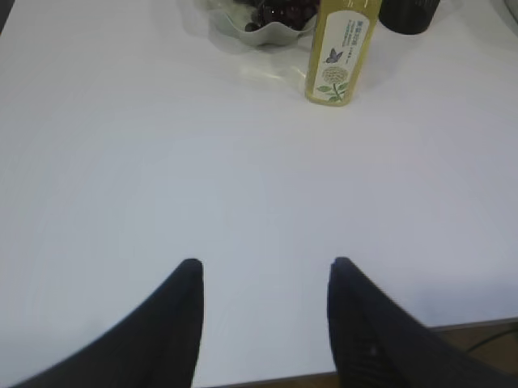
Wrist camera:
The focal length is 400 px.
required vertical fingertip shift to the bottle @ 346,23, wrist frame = 7.5 cm up
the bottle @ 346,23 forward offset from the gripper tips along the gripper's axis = 30.2 cm
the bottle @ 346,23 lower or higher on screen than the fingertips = higher
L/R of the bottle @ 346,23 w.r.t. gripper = right
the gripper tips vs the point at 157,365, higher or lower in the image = higher
